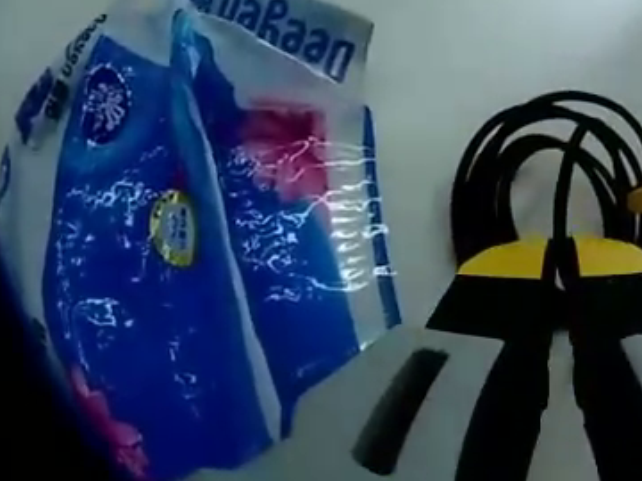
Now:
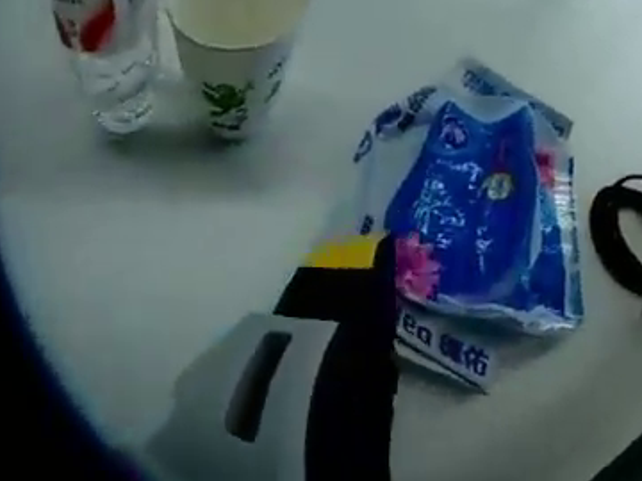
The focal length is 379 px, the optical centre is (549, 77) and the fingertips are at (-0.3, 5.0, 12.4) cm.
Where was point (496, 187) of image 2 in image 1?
[176, 235]
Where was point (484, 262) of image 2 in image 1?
[200, 413]
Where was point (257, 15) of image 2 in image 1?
out of view
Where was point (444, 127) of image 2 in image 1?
[87, 99]
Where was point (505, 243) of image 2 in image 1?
[216, 372]
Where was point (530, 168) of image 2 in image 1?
[213, 174]
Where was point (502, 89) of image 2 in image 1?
out of view
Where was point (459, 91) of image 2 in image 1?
[142, 6]
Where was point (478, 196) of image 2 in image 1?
[145, 265]
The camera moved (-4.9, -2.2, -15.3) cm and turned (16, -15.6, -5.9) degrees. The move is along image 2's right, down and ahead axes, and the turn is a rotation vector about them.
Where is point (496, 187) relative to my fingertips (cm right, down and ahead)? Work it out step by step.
Match in image 1: (176, 235)
Lens distortion: too large to triangulate
Depth ~ 21.6 cm
Right of the camera ~ -3.1 cm
Down from the camera ~ 6.6 cm
Offset = (right, down, depth) - fingertips = (-3.1, 6.6, 21.6) - (-0.3, 5.0, 12.4) = (-2.8, 1.6, 9.2) cm
Would the fingertips close on that exact spot? no
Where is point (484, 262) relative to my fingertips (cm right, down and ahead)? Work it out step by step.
Match in image 1: (200, 413)
Lens distortion: too large to triangulate
Depth ~ 18.2 cm
Right of the camera ~ -3.5 cm
Down from the camera ~ 9.9 cm
Offset = (right, down, depth) - fingertips = (-3.5, 9.9, 18.2) - (-0.3, 5.0, 12.4) = (-3.2, 4.9, 5.8) cm
Would the fingertips close on that exact spot? no
